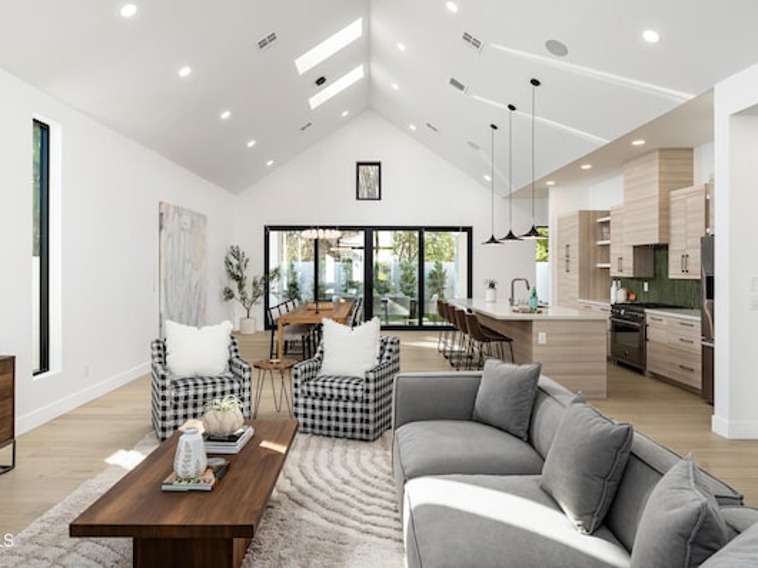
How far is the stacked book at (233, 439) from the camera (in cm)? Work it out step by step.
Endpoints: (204, 442), (254, 432)
True span ≈ 25.6 cm
Span in the image = √((254 − 204)² + (442 − 432)²) = 51 px
Focal length ≈ 540 px
Depth = focal length × true span / span in the image = 540 × 25.6 / 51 = 271.1 cm
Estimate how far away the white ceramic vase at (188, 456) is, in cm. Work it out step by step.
Endpoints: (196, 426), (186, 480)
True span ≈ 23.3 cm
Span in the image = √((196 − 186)² + (480 − 426)²) = 55 px
Depth = focal length × true span / span in the image = 540 × 23.3 / 55 = 228.8 cm
